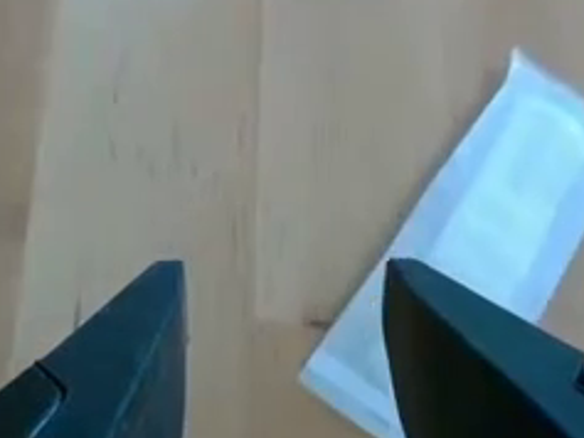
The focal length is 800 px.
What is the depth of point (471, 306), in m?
0.091
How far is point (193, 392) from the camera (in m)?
0.152
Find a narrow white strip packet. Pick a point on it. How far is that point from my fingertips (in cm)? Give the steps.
Where the fingertips would meet: pixel (305, 304), depth: about 10.9 cm
Narrow white strip packet: pixel (496, 222), depth: about 17.0 cm
Forward = object depth - fingertip depth = 17.0 - 10.9 = 6.1 cm
Right of the fingertips: about 4.7 cm
Down from the fingertips: about -0.7 cm
Straight-line distance = sqrt(forward^2 + right^2 + down^2) = sqrt(6.1^2 + 4.7^2 + (-0.7)^2) = 7.7 cm
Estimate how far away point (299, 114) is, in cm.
17.4
